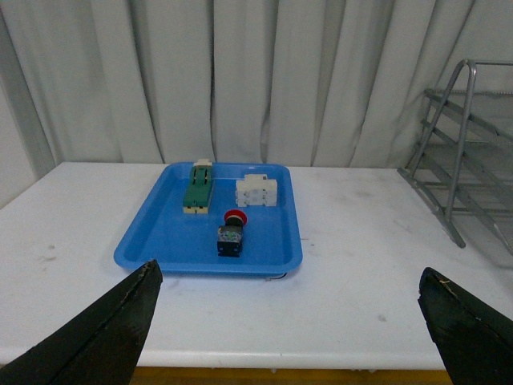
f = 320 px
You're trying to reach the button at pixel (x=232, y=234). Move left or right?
Left
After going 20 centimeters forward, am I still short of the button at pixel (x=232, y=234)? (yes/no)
Yes
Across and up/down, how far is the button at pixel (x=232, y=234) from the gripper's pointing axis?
Left: 4.5 centimeters and down: 21.7 centimeters
